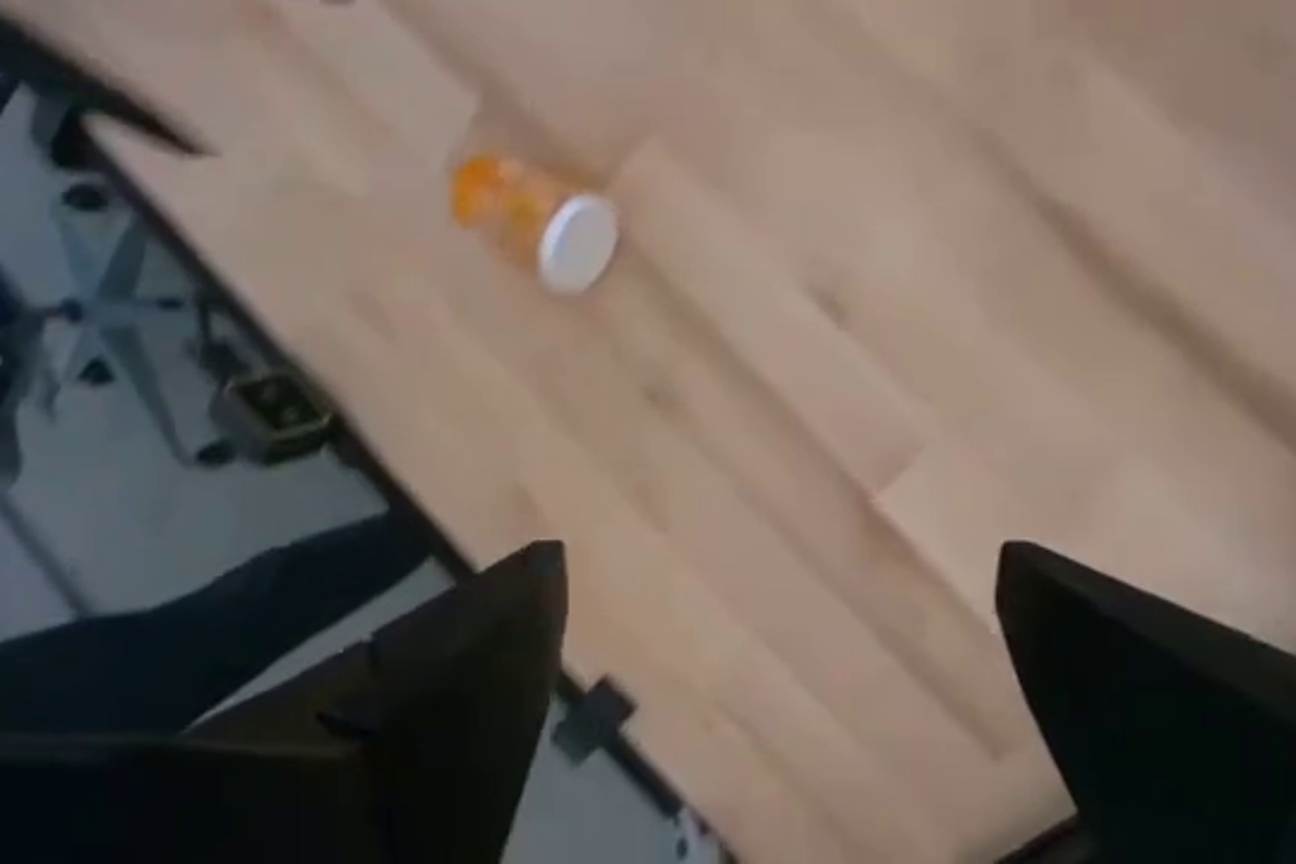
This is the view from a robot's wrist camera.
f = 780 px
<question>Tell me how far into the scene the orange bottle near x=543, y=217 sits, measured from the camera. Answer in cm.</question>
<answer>33.7 centimetres</answer>
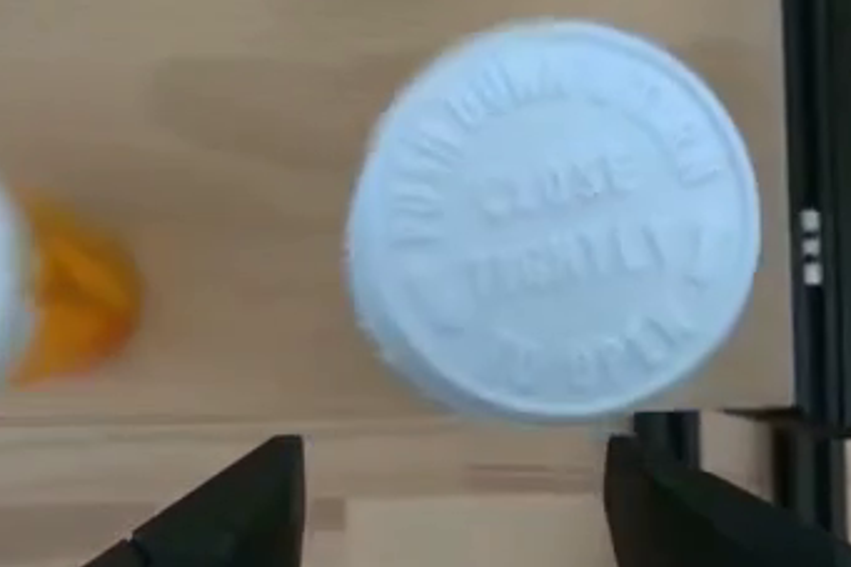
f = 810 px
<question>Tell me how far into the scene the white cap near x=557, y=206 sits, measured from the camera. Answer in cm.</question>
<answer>8.9 centimetres</answer>
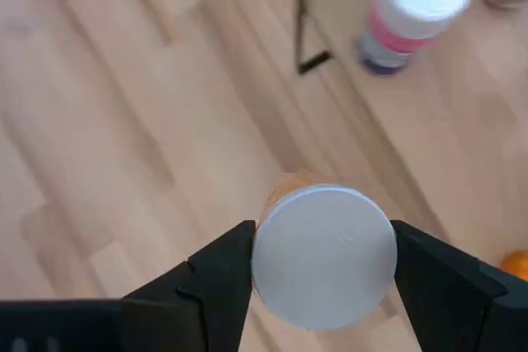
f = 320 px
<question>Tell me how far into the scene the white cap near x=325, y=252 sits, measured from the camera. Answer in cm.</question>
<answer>9.0 centimetres</answer>
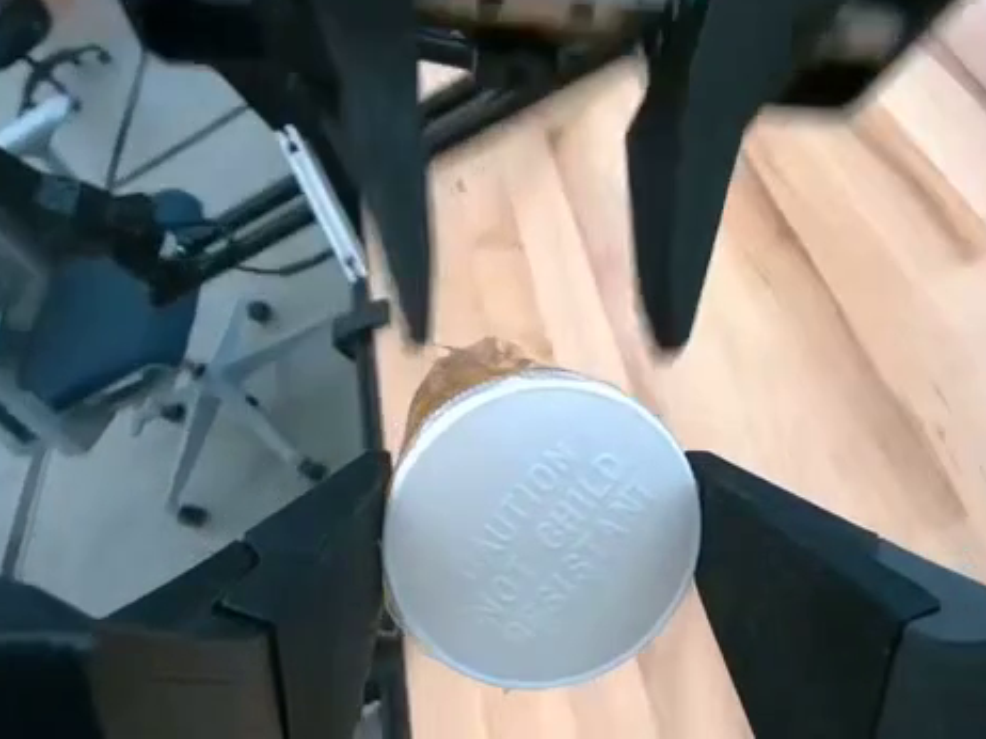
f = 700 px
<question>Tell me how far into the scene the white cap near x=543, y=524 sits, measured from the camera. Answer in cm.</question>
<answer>9.0 centimetres</answer>
